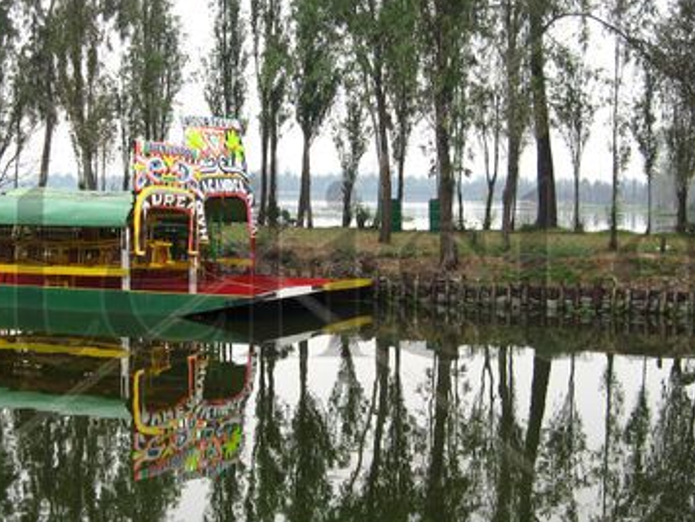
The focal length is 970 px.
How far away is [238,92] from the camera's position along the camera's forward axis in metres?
39.4

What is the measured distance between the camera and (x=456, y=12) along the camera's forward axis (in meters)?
27.7

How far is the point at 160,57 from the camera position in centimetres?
3742

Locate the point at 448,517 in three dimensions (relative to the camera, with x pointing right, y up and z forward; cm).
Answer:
(99, -255, 977)

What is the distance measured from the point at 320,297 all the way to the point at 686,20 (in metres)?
15.0

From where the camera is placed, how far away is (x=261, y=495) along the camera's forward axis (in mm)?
10265

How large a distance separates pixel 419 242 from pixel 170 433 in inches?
831

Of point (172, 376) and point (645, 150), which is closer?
point (172, 376)

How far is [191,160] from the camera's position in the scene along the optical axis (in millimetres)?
23582

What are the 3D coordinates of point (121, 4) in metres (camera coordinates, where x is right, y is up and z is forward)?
(-8.49, 9.65, 35.69)

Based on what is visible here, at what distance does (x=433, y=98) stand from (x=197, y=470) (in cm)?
2006

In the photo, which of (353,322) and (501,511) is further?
(353,322)

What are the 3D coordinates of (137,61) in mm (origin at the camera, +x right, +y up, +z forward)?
(-8342, 7932, 37724)

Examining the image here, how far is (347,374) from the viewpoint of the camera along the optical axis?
17363 mm

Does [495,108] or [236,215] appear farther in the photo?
[495,108]

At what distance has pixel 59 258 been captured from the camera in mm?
24729

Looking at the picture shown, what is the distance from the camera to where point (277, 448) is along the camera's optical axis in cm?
1220

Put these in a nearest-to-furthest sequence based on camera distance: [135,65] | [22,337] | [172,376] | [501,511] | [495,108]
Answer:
[501,511] → [172,376] → [22,337] → [495,108] → [135,65]

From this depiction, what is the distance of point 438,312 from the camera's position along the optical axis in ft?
87.5

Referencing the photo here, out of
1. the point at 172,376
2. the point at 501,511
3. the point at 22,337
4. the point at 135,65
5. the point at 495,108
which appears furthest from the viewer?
the point at 135,65

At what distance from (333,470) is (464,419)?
3295 millimetres

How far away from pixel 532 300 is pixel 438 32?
8.03 m

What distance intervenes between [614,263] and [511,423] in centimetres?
1497
